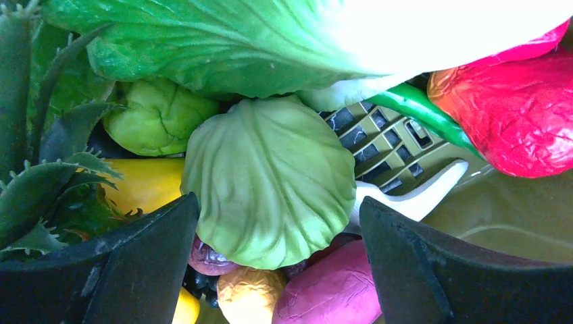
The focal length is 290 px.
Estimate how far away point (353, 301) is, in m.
0.155
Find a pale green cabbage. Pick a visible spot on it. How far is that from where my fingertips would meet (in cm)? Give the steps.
Where the fingertips would meet: pixel (277, 201), depth ≈ 14.9 cm
Pale green cabbage: pixel (270, 182), depth ≈ 13.5 cm
Ahead = object depth − fingertip depth = 13.5 − 14.9 = -1.4 cm
Right of the fingertips ≈ -0.3 cm
Down from the fingertips ≈ -1.1 cm
Total distance = √(ahead² + right² + down²) = √((-1.4)² + (-0.3)² + (-1.1)²) = 1.8 cm
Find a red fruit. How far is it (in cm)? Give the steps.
Position in the image: (520, 115)
Edges: (498, 64), (522, 176)
Span in pixels = √((522 − 498)² + (176 − 64)²) = 115 px
Actual span ≈ 5.3 cm
Depth = focal length × actual span / span in pixels = 290 × 5.3 / 115 = 13.4 cm
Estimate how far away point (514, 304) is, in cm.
5.1
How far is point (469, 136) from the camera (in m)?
0.149
